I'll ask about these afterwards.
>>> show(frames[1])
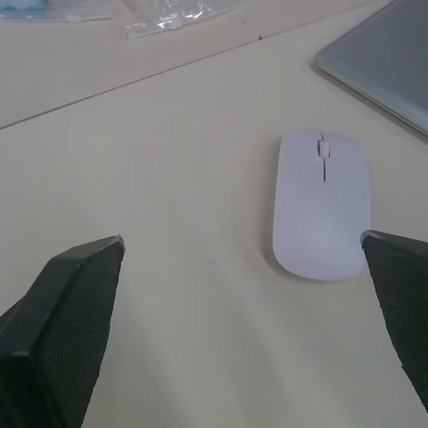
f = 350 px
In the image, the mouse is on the right.
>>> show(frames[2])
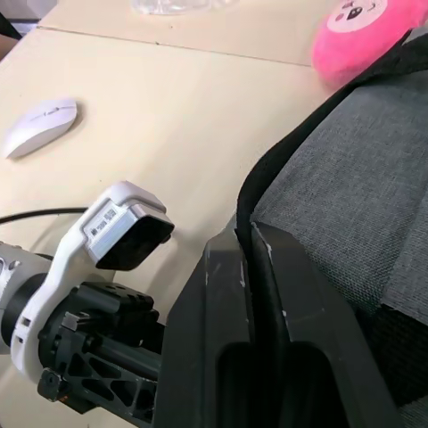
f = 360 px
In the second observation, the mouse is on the left.
